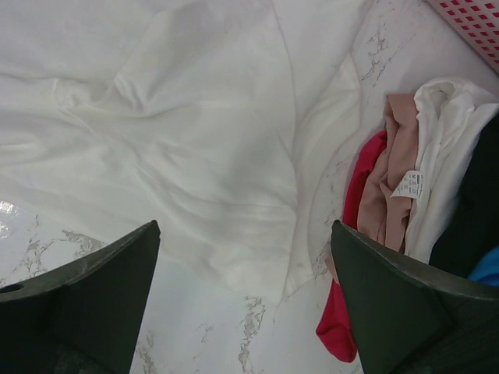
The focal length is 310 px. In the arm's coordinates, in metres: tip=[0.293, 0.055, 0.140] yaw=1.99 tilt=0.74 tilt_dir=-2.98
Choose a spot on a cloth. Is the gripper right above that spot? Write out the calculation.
Cloth: at (454, 108)
Where the gripper would land: (212, 189)
Error right in the image ~ 0.184 m
Error up in the image ~ 0.068 m
Image right, in the arm's axes = (cos(yaw), sin(yaw)) = (cos(1.99), sin(1.99)) = (-0.407, 0.913)
Image up, in the arm's axes = (-sin(yaw), cos(yaw)) = (-0.913, -0.407)
Move = error right * image right + error up * image up = 0.184 * (-0.407, 0.913) + 0.068 * (-0.913, -0.407) = (-0.137, 0.140) m
New position = tip + move = (0.293, 0.055) + (-0.137, 0.140) = (0.156, 0.195) m
Distance to move = sqrt((-0.137)**2 + 0.140**2) = 0.196 m
Lined up (within 0.02 m)? 0.196 >= 0.02, so no
